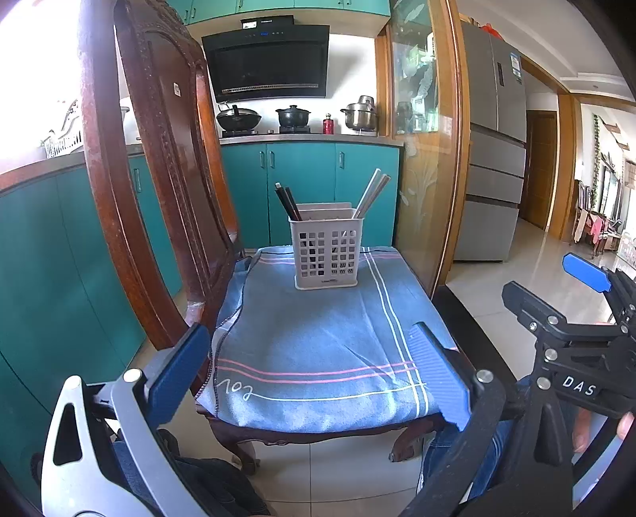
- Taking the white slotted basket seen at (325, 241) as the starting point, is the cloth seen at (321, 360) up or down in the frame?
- Down.
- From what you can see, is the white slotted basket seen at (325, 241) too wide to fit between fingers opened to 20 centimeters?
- No.
